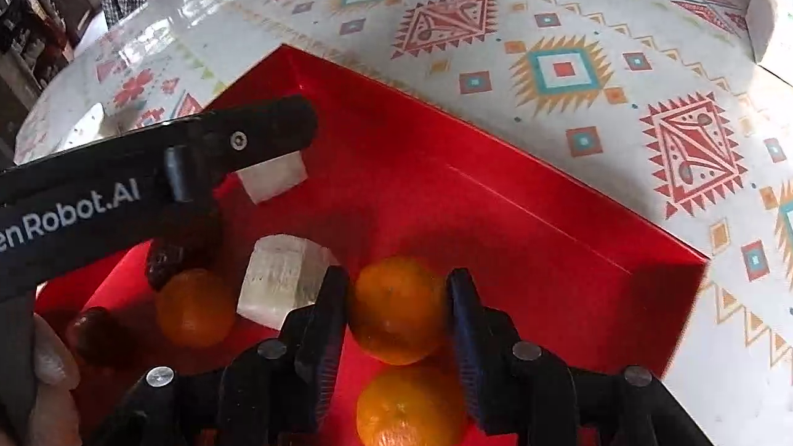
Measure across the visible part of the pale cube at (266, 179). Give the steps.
Physical size ≈ 3.1 cm
Edge pixels: (243, 188), (305, 167)
Size in the image = √((305 − 243)² + (188 − 167)²) = 65 px
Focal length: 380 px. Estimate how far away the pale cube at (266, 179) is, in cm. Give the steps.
Depth = focal length × physical size ÷ size in the image = 380 × 3.1 ÷ 65 = 18.1 cm
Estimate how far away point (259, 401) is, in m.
0.062
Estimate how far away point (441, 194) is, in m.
0.166
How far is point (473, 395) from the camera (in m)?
0.074
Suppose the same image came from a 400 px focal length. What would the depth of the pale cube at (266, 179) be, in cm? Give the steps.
Depth = focal length × physical size ÷ size in the image = 400 × 3.1 ÷ 65 = 19.1 cm
